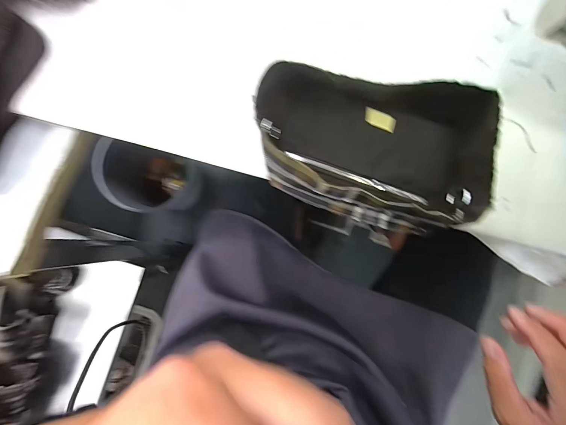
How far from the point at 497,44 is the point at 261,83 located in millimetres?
280

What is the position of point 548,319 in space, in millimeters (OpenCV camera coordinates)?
(230, 93, 244)

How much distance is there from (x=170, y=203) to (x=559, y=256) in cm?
81.6

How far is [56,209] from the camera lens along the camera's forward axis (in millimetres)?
319

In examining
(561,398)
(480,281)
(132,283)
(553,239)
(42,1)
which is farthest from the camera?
(132,283)

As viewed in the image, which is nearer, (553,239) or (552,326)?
(552,326)

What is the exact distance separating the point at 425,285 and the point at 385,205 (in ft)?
1.230

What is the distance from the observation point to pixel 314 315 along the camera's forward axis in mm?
433

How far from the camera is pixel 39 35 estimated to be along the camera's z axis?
0.943 feet

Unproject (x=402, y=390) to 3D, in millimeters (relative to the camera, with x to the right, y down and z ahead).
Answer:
(166, 247, 391)

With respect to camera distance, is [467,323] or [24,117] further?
[467,323]

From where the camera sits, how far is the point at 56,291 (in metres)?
0.531

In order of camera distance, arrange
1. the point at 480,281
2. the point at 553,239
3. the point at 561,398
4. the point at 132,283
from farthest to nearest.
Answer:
the point at 132,283, the point at 480,281, the point at 553,239, the point at 561,398

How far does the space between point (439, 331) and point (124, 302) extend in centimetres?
56.0

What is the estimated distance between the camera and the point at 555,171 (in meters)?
0.301

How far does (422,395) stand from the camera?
1.282 ft

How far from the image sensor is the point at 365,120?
29.7 centimetres

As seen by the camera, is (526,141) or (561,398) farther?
(526,141)

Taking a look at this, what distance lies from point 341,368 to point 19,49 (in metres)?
0.510

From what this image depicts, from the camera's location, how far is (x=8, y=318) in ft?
1.594

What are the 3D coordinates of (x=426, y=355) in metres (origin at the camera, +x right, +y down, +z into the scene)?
(0.218, 0.217, 0.429)

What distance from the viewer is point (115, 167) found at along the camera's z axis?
0.930m

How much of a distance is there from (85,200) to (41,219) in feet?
3.012
